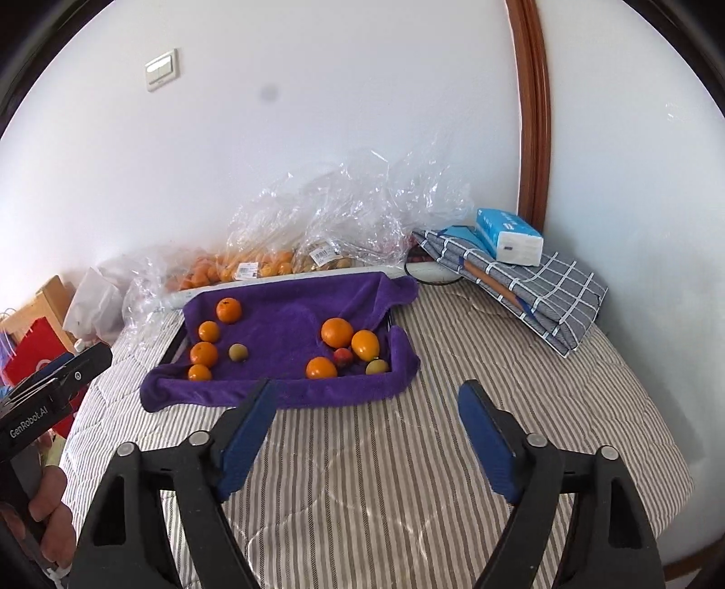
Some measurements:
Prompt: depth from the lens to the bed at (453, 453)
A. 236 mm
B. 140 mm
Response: A

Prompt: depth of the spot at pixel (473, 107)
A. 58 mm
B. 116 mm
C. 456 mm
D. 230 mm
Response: C

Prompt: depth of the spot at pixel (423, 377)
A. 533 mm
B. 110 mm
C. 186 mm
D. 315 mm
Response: D

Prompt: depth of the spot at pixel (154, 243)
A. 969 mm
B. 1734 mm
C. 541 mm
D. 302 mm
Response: C

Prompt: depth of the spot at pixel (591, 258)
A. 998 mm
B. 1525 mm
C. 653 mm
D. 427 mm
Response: D

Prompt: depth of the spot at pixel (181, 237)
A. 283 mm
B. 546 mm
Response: B

